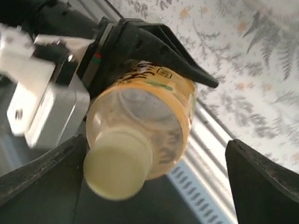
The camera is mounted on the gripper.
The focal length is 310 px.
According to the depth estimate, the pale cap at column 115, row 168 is 0.14 m from the camera.
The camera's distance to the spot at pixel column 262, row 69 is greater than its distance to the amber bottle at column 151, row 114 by 0.28 m.
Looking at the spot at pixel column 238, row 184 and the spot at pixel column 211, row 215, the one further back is the spot at pixel column 211, row 215.
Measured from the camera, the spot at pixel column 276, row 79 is 0.44 m away.
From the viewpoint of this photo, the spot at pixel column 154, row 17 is 0.59 m away.
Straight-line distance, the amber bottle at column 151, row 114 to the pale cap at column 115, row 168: 0.04 m.
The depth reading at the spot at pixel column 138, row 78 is 0.19 m.
